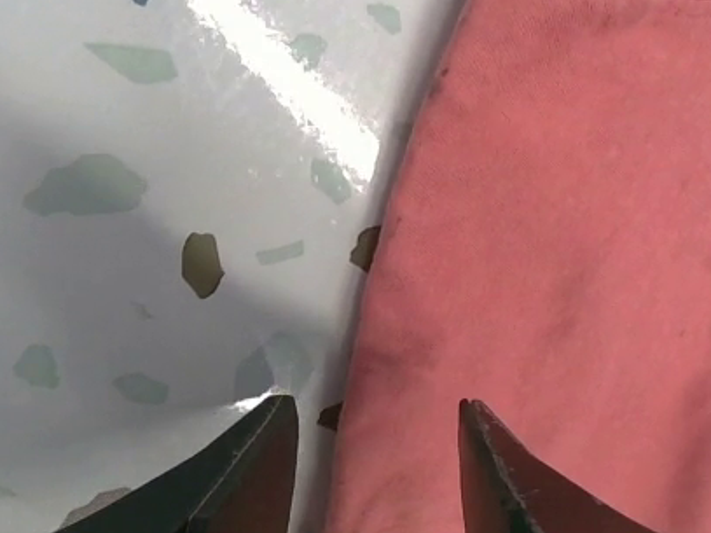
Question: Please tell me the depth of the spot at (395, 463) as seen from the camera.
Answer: Approximately 17.8 cm.

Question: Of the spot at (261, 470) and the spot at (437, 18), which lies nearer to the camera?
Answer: The nearer one is the spot at (261, 470).

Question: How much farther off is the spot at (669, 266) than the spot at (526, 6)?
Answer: Estimated 4.5 cm.

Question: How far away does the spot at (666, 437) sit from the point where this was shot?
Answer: The spot at (666, 437) sits about 22.3 cm away.

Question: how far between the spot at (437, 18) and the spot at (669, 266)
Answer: It's about 10.7 cm.

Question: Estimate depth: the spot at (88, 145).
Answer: 12.7 cm, roughly.

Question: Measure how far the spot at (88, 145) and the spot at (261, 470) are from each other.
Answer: Approximately 6.6 cm.

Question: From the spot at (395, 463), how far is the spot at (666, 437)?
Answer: Roughly 10.7 cm in a straight line.

